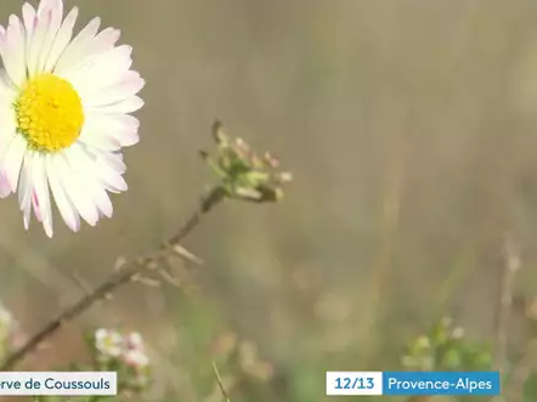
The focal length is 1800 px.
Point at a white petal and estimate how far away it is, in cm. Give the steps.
Pixel: (41, 193)
Edge pixels: (37, 153), (50, 237)
Apparent span = √((50 − 37)² + (237 − 153)²) = 85 px
Physical span ≈ 1.1 cm
Depth = focal length × physical span / apparent span = 1800 × 1.1 / 85 = 23.3 cm
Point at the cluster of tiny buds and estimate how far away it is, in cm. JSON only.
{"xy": [122, 347], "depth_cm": 26.0}
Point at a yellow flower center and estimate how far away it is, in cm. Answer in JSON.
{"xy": [49, 113], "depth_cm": 22.6}
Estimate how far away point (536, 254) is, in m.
0.332
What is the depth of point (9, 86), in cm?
22.2
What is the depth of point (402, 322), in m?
0.310
